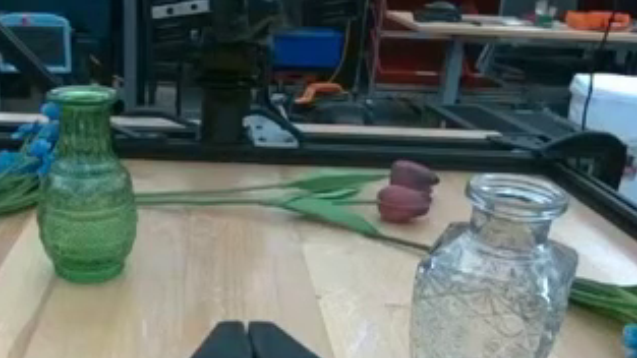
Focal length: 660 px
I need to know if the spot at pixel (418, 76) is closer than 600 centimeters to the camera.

yes

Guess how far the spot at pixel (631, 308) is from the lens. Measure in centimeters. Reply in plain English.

The depth of the spot at pixel (631, 308) is 46.2 centimeters.

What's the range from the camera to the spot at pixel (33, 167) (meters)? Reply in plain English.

Measured from the camera, the spot at pixel (33, 167) is 0.595 meters away.

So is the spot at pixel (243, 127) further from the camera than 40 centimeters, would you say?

yes

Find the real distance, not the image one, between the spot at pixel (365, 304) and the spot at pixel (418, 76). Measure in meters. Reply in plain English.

The actual distance between the spot at pixel (365, 304) and the spot at pixel (418, 76) is close to 3.919 meters.

